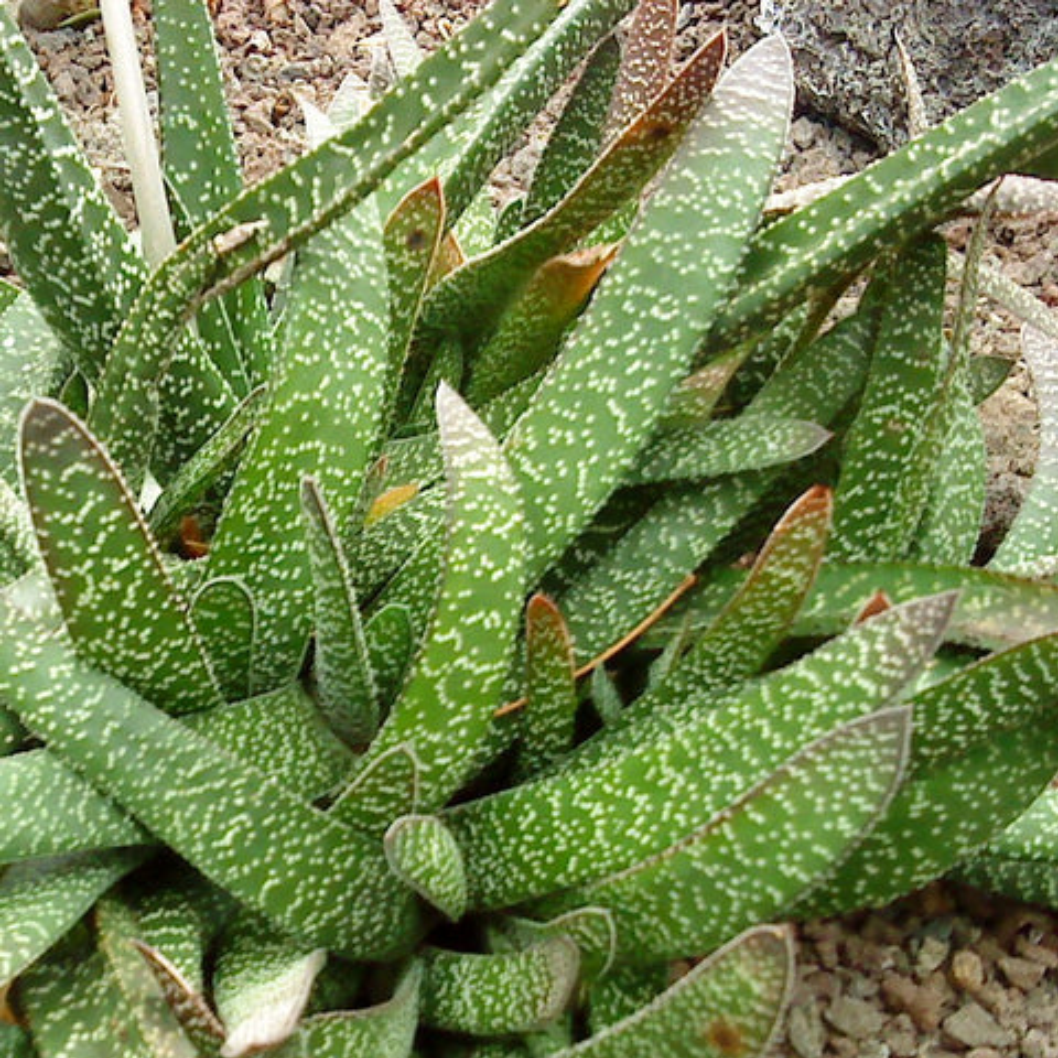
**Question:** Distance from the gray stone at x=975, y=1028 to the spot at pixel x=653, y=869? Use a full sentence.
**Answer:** The estimated distance from the gray stone at x=975, y=1028 to the spot at pixel x=653, y=869 is 5.4 inches.

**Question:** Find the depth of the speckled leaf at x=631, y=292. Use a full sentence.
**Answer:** The speckled leaf at x=631, y=292 has a depth from the camera of 24.6 inches.

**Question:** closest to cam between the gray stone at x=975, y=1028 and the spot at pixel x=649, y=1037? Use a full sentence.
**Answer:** Of the gray stone at x=975, y=1028 and the spot at pixel x=649, y=1037, the lower depth value goes to the spot at pixel x=649, y=1037.

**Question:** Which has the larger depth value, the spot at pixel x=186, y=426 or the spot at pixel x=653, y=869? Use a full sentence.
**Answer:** Of the spot at pixel x=186, y=426 and the spot at pixel x=653, y=869, the more distant from the viewpoint is the spot at pixel x=186, y=426.

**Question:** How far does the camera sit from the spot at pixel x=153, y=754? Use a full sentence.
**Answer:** Measured from the camera, the spot at pixel x=153, y=754 is 22.3 inches away.

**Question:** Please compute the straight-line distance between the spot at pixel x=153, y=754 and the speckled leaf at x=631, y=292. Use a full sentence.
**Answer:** A string stretched from the spot at pixel x=153, y=754 to the speckled leaf at x=631, y=292 would measure 6.7 inches.

